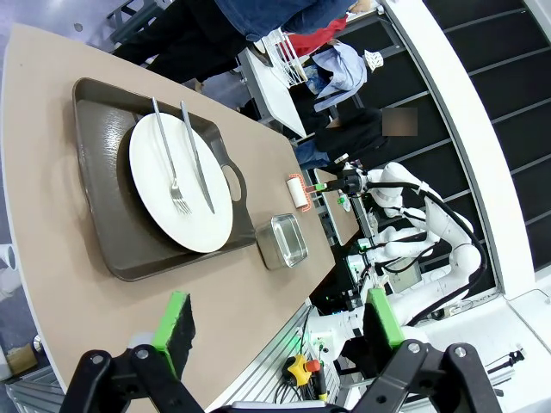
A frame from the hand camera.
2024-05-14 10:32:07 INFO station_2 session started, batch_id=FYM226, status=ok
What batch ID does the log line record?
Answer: FYM226
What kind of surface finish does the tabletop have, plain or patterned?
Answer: Plain, solid tan
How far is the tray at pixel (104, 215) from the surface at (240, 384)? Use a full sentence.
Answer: The tray at pixel (104, 215) and the surface at (240, 384) are 544 millimetres apart.
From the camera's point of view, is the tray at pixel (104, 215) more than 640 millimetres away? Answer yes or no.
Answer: no
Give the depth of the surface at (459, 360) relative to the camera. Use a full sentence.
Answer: Relative to the camera, the surface at (459, 360) sits at a depth of 90 millimetres.
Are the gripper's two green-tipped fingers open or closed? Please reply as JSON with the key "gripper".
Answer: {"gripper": "open"}
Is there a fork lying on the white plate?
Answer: Yes, a fork is lying on the white plate.
